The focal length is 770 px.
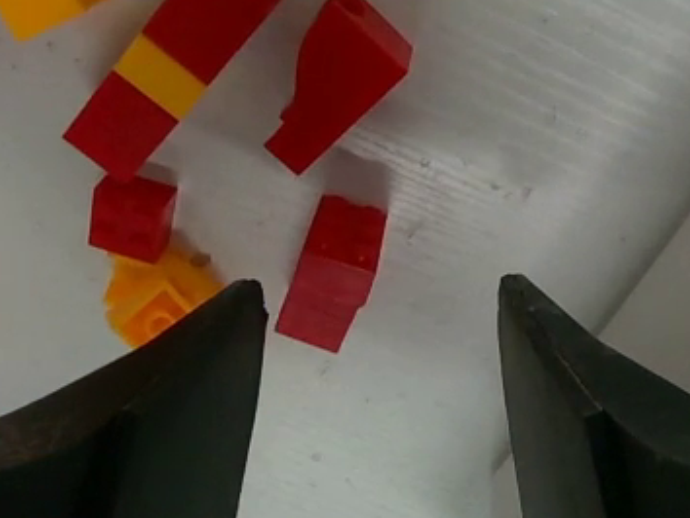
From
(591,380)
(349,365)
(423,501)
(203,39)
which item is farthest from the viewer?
(423,501)

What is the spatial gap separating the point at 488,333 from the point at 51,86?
0.115m

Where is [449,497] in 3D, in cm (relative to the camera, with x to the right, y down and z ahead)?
(3.0, 6.8, 22.4)

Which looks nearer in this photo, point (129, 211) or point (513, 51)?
point (513, 51)

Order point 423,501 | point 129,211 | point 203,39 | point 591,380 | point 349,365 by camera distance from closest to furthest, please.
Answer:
1. point 591,380
2. point 203,39
3. point 129,211
4. point 349,365
5. point 423,501

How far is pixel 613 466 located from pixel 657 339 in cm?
10.3

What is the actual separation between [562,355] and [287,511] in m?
0.157

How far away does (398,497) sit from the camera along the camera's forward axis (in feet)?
0.745

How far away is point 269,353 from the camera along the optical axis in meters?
0.203

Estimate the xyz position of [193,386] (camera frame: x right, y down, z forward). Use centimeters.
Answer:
(-1.9, 1.6, 10.1)

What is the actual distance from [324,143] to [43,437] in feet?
0.282

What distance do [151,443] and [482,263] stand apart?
0.109 meters

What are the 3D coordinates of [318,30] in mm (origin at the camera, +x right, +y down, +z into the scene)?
(-5, -42, 139)

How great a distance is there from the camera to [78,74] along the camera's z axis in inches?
6.57

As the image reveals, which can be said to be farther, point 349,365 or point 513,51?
point 349,365

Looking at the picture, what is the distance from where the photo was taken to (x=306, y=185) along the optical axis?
6.84 inches

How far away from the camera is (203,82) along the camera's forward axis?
5.80 inches

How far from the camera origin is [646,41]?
5.67 inches

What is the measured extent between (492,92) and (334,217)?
1.69 inches

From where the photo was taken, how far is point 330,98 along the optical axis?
14.6cm

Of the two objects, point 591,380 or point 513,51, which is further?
point 513,51

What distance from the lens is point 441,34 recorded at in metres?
0.150

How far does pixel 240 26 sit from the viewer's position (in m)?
0.140
